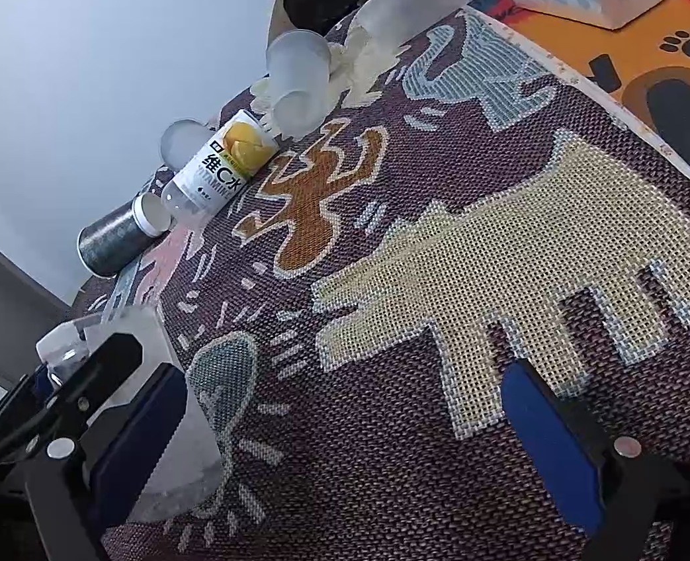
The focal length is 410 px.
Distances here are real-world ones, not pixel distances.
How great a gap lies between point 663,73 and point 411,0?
0.991 ft

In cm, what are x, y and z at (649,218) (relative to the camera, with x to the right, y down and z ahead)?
(12.1, -2.2, 12.7)

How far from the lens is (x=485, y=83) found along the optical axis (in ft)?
0.854

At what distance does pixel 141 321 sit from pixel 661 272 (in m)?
0.231

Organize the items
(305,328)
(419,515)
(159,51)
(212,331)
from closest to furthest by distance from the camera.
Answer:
1. (419,515)
2. (305,328)
3. (212,331)
4. (159,51)

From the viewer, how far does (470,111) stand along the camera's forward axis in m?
0.250

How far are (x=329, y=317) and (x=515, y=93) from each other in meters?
0.187

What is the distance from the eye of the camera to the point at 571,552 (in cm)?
9.1

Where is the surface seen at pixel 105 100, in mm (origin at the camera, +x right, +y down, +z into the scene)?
(-1195, -871, 1616)

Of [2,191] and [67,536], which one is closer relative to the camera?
[67,536]

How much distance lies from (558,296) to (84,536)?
16.4 cm

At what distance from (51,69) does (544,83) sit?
86.83 inches

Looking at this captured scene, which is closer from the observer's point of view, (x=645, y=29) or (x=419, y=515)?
(x=419, y=515)

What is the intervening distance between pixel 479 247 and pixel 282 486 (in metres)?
0.145

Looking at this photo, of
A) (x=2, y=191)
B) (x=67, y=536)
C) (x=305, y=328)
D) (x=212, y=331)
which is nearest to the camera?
(x=67, y=536)

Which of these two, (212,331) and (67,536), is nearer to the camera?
(67,536)

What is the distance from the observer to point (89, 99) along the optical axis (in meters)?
1.594

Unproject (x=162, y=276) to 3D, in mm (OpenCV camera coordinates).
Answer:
(-205, -2, 425)

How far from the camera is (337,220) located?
27.4cm

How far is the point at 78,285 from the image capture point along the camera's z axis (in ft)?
8.081

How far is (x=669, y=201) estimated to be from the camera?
121mm

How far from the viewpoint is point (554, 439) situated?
0.082 m

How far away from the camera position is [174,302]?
14.23 inches
